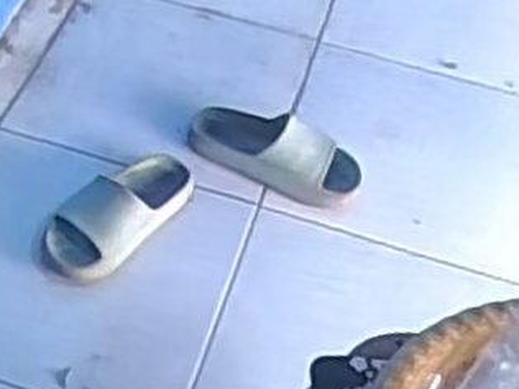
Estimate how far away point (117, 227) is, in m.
1.357
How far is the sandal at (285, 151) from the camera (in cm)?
147.9
